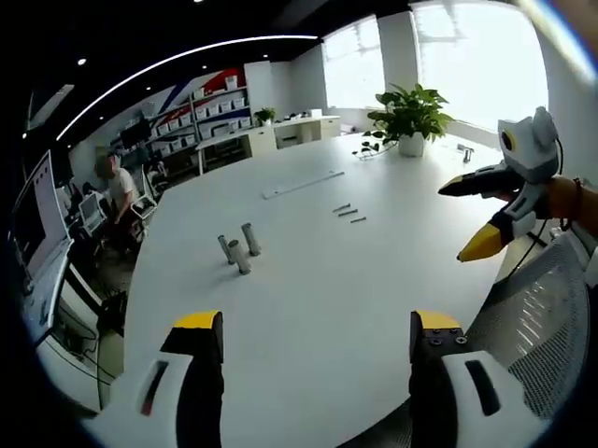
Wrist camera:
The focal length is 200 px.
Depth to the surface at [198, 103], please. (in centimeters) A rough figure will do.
376

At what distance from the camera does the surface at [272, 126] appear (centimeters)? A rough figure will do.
281

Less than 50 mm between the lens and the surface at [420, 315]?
No

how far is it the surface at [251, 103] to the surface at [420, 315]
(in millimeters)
5727

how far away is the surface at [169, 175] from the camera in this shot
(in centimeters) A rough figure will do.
391

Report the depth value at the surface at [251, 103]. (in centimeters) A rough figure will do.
439

